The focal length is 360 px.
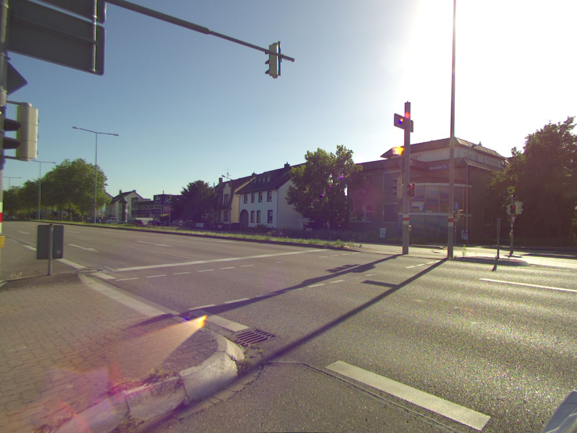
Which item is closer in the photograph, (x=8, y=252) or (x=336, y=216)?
(x=8, y=252)

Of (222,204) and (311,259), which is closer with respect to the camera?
(311,259)

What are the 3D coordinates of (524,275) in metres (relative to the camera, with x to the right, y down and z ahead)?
(6.07, 1.46, 9.10)

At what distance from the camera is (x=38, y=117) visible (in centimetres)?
602

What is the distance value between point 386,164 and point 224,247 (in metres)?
31.3

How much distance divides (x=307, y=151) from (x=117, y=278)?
37010mm

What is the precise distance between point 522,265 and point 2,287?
1365cm

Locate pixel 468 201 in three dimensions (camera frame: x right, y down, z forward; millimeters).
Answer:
(20510, -1587, 40309)

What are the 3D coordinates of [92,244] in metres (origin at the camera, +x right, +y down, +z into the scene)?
(-9.74, 1.33, 18.02)

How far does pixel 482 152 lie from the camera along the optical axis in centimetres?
4755

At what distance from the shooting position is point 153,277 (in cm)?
876

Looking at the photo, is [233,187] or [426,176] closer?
[426,176]

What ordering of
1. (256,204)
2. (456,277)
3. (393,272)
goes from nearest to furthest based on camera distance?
(456,277), (393,272), (256,204)

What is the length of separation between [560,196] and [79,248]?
44.3 meters

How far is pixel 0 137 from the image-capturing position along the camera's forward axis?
533 cm

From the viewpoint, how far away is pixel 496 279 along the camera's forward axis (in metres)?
8.44

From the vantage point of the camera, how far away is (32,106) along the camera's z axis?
592 cm

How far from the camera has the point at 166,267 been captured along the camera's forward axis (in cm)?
1046

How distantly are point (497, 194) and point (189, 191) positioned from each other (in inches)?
2038

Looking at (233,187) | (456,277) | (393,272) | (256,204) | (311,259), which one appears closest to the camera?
(456,277)

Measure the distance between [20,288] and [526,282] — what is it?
10.8 m

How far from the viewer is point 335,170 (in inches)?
1697

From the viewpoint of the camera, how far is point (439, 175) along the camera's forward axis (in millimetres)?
43545
